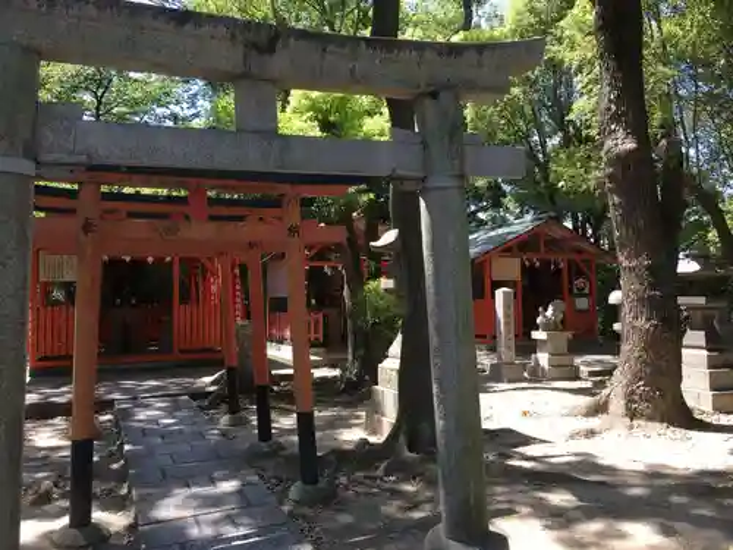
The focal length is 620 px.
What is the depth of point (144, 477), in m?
6.012
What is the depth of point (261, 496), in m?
5.533
